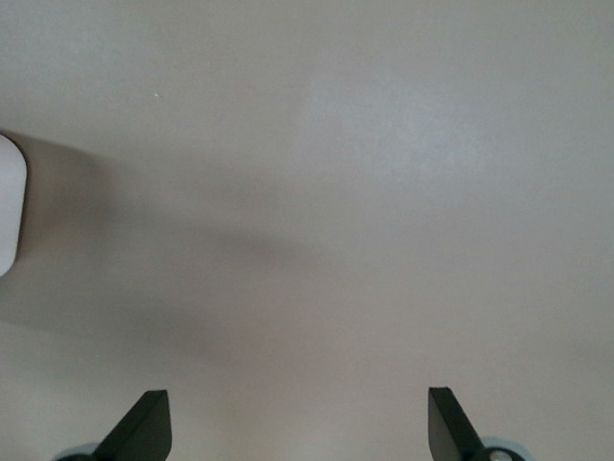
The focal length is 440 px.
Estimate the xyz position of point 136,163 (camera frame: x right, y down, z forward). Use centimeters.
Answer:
(-21.8, -8.6, 57.2)

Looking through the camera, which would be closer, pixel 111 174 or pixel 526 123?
pixel 526 123

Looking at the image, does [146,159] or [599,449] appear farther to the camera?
[599,449]

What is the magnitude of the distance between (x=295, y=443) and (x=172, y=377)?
0.204m

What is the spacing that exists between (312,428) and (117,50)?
1.876 feet

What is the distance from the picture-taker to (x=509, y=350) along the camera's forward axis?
1.953ft

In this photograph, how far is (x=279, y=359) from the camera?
2.018 feet

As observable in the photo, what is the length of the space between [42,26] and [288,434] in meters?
0.628

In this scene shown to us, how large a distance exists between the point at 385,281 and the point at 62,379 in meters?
0.481

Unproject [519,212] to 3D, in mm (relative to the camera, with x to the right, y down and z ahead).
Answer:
(278, -23, 557)

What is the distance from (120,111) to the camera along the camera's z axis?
22.05 inches

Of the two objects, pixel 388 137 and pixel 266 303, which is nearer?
pixel 388 137

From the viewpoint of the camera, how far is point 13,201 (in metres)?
0.546

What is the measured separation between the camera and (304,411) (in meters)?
0.629

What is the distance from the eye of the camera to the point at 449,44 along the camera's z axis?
52.3cm

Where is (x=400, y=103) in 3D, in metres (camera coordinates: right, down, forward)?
(0.117, -0.158, 0.540)

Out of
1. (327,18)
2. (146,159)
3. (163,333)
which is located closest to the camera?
(327,18)

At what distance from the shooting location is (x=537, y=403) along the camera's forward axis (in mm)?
609

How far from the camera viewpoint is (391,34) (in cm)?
52.5

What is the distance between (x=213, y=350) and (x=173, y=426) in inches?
5.43

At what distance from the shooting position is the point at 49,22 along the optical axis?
21.42 inches

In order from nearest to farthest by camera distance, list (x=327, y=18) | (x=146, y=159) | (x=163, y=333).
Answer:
(x=327, y=18) → (x=146, y=159) → (x=163, y=333)

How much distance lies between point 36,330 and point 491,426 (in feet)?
2.179
